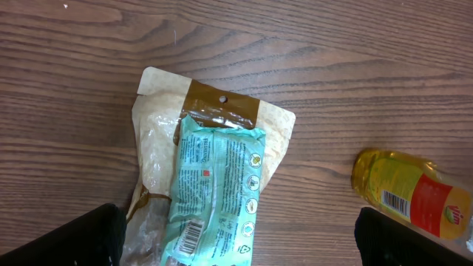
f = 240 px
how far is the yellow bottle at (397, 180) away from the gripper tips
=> 19.3cm.
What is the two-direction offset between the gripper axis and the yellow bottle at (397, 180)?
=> 14.8cm to the right / 6.2cm down.
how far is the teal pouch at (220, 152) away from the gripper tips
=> 10.7cm.
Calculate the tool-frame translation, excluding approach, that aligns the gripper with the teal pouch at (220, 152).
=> 1.3cm to the left / 3.0cm down.
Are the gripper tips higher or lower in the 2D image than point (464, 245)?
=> Higher.
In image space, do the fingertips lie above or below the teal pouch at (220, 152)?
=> Below.
